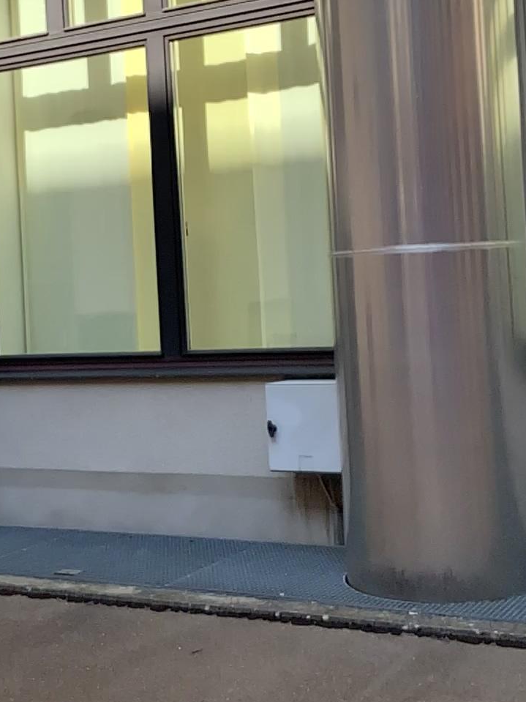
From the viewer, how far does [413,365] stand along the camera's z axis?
4395 millimetres

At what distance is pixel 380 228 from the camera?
4.38 metres

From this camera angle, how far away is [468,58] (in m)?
4.42

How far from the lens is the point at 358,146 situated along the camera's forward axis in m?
4.37

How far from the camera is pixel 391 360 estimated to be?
4404mm

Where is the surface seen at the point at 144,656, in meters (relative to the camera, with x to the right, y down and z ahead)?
(-0.41, 1.04, 4.13)

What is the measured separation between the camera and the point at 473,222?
448 centimetres

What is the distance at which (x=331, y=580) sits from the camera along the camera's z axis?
475 cm

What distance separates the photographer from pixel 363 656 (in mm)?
3982

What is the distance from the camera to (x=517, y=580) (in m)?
4.67
